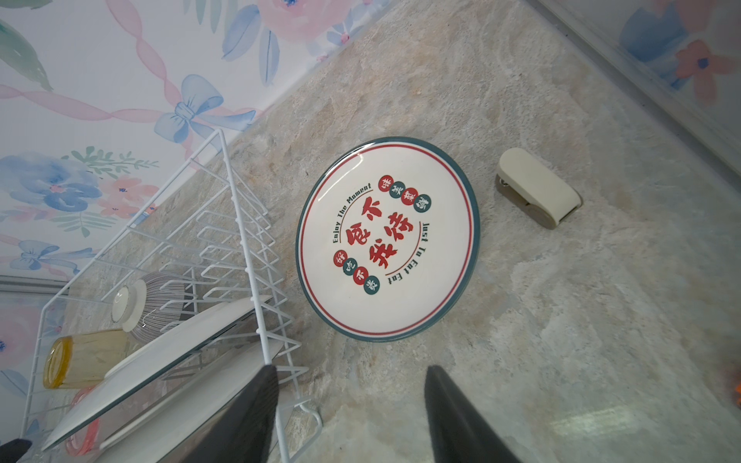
Q1. Compared with the jaws, is the rack at (220, 245) on the left or the right?
A1. left

Q2. In the direction the fingers point, how far is the rack at (220, 245) ahead of the jaws? Use centimetres.
A2. 30.3

